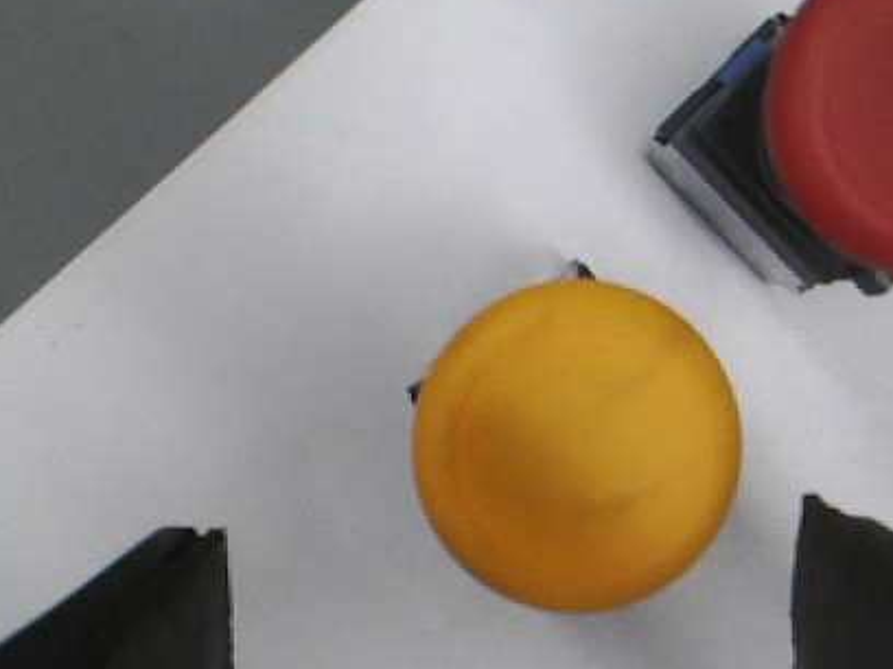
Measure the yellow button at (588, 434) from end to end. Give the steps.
Real size ≈ 3.8 cm
Endpoints: (461, 561), (692, 331)
Size in pixels = √((692 − 461)² + (561 − 331)²) = 326 px
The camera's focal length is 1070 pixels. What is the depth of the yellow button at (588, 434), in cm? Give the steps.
Distance from the camera = focal length × real size ÷ size in pixels = 1070 × 3.8 ÷ 326 = 12.5 cm
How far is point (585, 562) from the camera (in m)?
0.123
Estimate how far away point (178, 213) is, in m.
0.193
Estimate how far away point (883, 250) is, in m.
0.122
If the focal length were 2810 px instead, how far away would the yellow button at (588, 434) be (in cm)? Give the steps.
Distance from the camera = focal length × real size ÷ size in pixels = 2810 × 3.8 ÷ 326 = 32.8 cm
